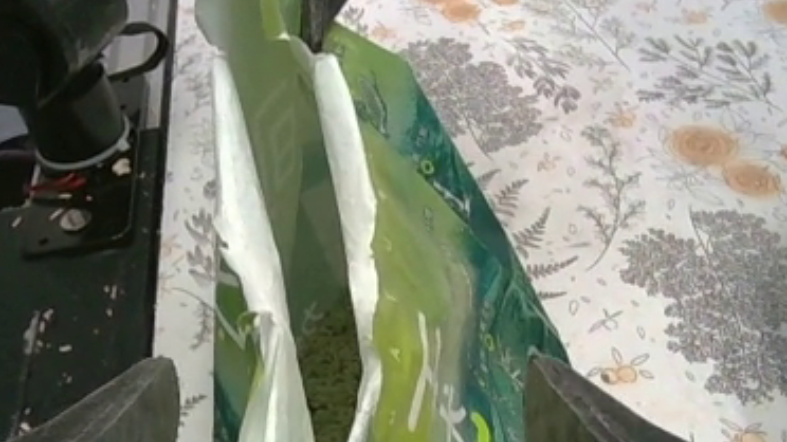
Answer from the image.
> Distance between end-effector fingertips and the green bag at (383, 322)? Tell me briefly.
The distance separating the green bag at (383, 322) from the fingertips is 1.6 centimeters.
